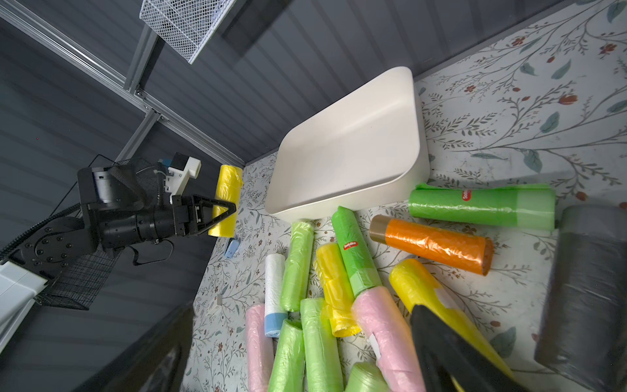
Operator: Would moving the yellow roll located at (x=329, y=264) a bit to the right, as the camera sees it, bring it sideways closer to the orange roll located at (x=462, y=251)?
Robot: Yes.
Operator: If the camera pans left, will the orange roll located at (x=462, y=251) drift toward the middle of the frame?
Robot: No.
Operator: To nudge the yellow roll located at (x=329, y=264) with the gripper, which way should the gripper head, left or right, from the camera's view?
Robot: Right.
